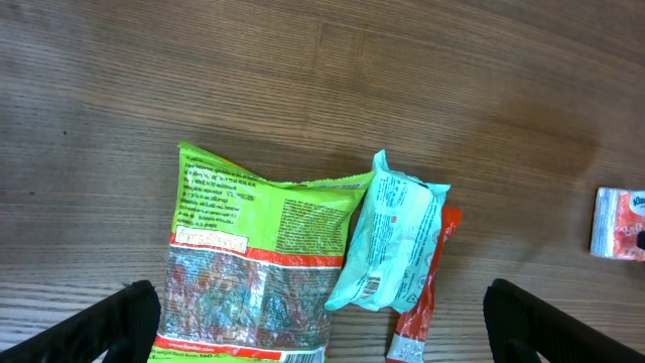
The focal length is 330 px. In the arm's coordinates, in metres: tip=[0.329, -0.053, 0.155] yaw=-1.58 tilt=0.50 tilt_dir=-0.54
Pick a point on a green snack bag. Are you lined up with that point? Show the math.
Green snack bag: at (258, 236)
Spot straight below the gripper: (269, 223)
Error right in the picture ≈ -0.008 m
Error up in the picture ≈ -0.009 m
Picture right, in the arm's axes = (cos(yaw), sin(yaw)) = (cos(-1.58), sin(-1.58)) = (-0.009, -1.000)
Picture up, in the arm's axes = (-sin(yaw), cos(yaw)) = (1.000, -0.009)
Move = error right × picture right + error up × picture up = -0.008 × (-0.009, -1.000) + (-0.009) × (1.000, -0.009) = (-0.009, 0.008) m
Goal = tip + move = (0.329, -0.053) + (-0.009, 0.008) = (0.320, -0.045) m
Length of the move = √((-0.009)² + 0.008²) = 0.012 m
Lined up (within 0.02 m)? 0.012 < 0.02, so yes
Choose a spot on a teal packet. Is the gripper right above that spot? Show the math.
Teal packet: at (384, 275)
Spot straight below the gripper: (269, 223)
Error right in the picture ≈ 0.086 m
Error up in the picture ≈ -0.041 m
Picture right, in the arm's axes = (cos(yaw), sin(yaw)) = (cos(-1.58), sin(-1.58)) = (-0.009, -1.000)
Picture up, in the arm's axes = (-sin(yaw), cos(yaw)) = (1.000, -0.009)
Move = error right × picture right + error up × picture up = 0.086 × (-0.009, -1.000) + (-0.041) × (1.000, -0.009) = (-0.042, -0.086) m
Goal = tip + move = (0.329, -0.053) + (-0.042, -0.086) = (0.287, -0.139) m
Length of the move = √((-0.042)² + (-0.086)²) = 0.096 m
Lined up (within 0.02 m)? 0.096 ≥ 0.02, so no
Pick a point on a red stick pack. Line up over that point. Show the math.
Red stick pack: at (410, 334)
Spot straight below the gripper: (269, 223)
Error right in the picture ≈ 0.124 m
Error up in the picture ≈ -0.103 m
Picture right, in the arm's axes = (cos(yaw), sin(yaw)) = (cos(-1.58), sin(-1.58)) = (-0.009, -1.000)
Picture up, in the arm's axes = (-sin(yaw), cos(yaw)) = (1.000, -0.009)
Move = error right × picture right + error up × picture up = 0.124 × (-0.009, -1.000) + (-0.103) × (1.000, -0.009) = (-0.104, -0.123) m
Goal = tip + move = (0.329, -0.053) + (-0.104, -0.123) = (0.225, -0.176) m
Length of the move = √((-0.104)² + (-0.123)²) = 0.161 m
Lined up to begin with (within 0.02 m)? 0.161 ≥ 0.02, so no
